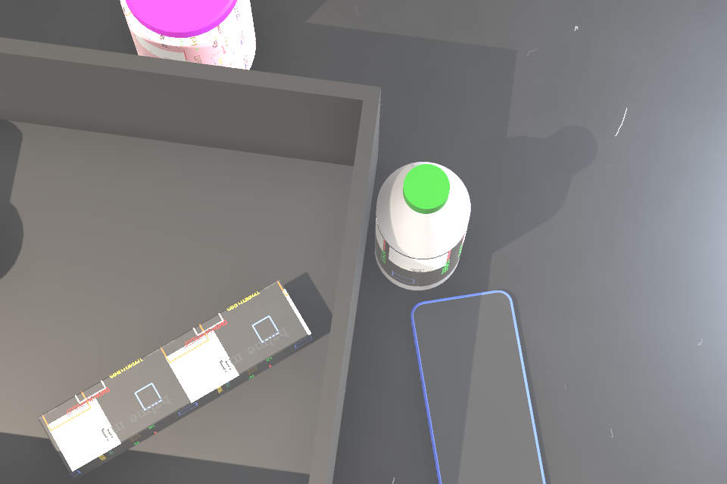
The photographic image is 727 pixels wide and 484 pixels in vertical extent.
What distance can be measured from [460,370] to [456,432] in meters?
0.044

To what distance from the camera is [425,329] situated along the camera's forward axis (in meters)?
1.379

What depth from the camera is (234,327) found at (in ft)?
4.410

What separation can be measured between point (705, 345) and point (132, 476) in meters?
0.423

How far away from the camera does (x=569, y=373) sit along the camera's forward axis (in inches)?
54.34

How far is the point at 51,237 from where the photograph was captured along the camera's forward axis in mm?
1398

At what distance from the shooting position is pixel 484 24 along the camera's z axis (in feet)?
4.724

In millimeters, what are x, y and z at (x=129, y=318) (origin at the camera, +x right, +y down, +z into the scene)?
(-170, 56, 1385)

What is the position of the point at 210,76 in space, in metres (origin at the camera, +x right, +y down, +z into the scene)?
(-0.100, -0.108, 1.251)

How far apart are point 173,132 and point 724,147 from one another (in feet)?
1.336

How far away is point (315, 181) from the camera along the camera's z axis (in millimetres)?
1409

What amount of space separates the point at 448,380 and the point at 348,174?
0.560 ft

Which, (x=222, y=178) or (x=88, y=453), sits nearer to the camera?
(x=88, y=453)

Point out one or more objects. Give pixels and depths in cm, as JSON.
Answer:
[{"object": "box", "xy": [176, 380], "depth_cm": 133.5}]

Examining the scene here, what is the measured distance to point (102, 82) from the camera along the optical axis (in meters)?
1.289

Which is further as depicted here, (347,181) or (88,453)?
(347,181)

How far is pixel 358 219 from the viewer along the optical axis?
1.230 metres
